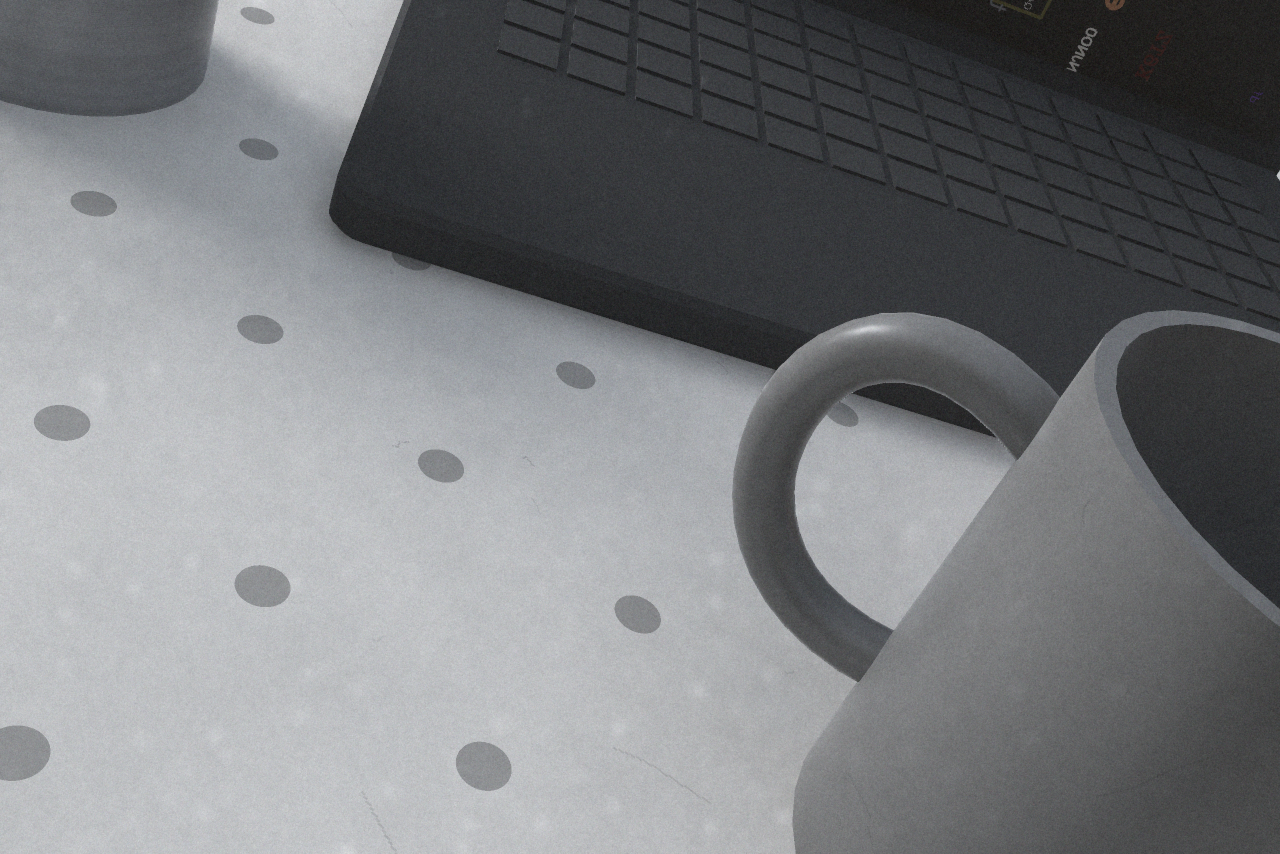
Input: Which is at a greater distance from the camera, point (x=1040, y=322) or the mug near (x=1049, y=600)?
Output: It would be point (x=1040, y=322).
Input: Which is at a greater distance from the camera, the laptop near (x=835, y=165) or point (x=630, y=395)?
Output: It would be the laptop near (x=835, y=165).
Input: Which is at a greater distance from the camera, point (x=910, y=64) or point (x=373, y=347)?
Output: It would be point (x=910, y=64).
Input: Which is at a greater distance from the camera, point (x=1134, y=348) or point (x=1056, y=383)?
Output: It would be point (x=1056, y=383).
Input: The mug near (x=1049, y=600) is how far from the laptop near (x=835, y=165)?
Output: Somewhere around 22.7 centimeters.
